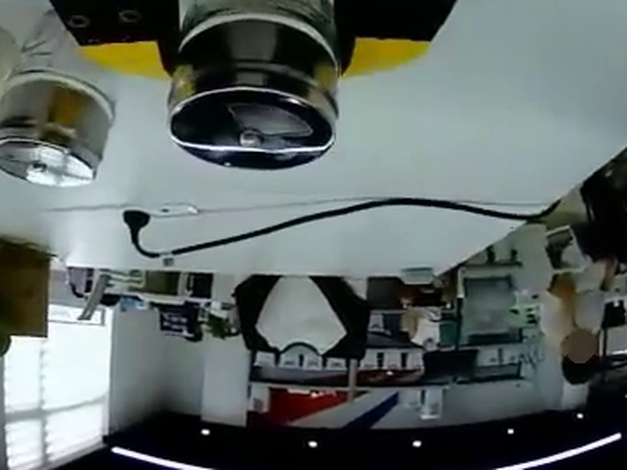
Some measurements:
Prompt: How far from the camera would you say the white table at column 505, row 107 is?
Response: 20.5 centimeters

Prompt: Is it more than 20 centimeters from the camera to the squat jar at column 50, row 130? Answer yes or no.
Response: no

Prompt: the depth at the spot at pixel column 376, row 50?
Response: 9.0 centimeters

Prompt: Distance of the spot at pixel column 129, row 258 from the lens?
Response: 83.0 centimeters

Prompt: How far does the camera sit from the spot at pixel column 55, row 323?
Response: 279.3 centimeters

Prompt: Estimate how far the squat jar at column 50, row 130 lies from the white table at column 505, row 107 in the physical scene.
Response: 24.5 centimeters

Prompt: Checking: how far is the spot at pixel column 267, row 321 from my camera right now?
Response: 121.9 centimeters

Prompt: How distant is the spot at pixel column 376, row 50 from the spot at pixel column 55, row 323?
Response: 378.7 centimeters

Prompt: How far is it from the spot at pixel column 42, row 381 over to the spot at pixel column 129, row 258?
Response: 295.4 centimeters

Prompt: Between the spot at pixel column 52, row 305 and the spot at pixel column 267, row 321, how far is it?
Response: 282.8 centimeters

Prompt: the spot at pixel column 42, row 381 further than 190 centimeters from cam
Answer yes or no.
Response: yes

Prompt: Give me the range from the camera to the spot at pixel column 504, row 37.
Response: 14.5 centimeters

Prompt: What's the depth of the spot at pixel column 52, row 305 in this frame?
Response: 277.6 centimeters

